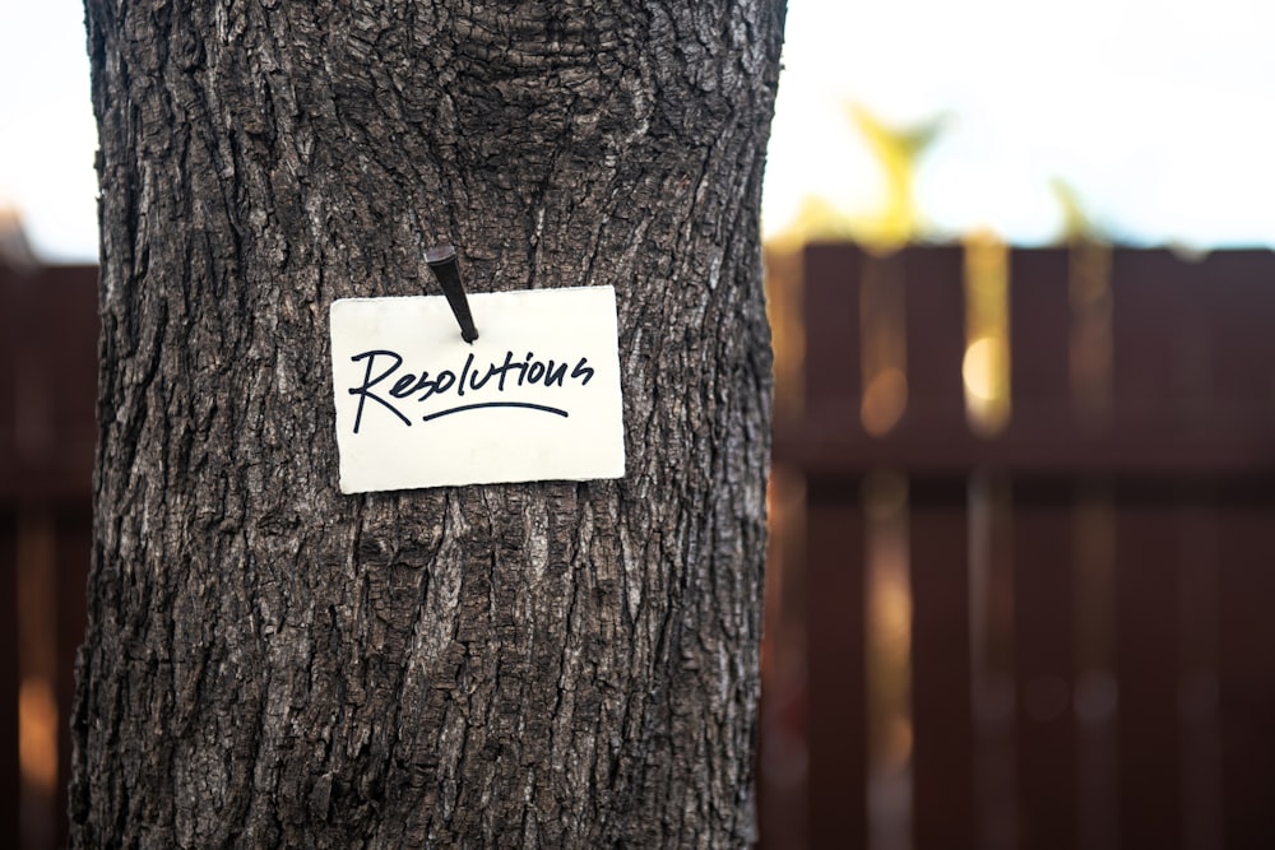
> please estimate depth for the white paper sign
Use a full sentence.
From the lens, the white paper sign is about 69.8 cm away.
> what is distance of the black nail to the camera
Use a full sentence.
The camera is separated from the black nail by 66.1 cm.
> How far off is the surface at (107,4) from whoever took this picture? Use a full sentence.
The camera's distance to the surface at (107,4) comes out to 73.2 cm.
